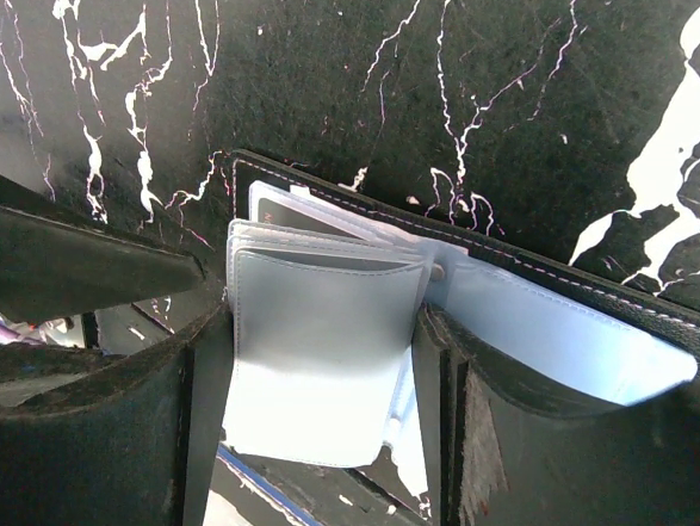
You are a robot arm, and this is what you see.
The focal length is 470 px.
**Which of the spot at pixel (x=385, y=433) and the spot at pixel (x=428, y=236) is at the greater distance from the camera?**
The spot at pixel (x=385, y=433)

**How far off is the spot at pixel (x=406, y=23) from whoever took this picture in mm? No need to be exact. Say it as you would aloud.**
One hundred sixteen millimetres

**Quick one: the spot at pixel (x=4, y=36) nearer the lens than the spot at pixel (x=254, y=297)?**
No

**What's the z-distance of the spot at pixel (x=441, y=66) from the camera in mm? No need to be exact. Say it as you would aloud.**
One hundred seventeen millimetres

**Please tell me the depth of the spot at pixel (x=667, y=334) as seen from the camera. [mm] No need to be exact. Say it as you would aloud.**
One hundred fifteen millimetres

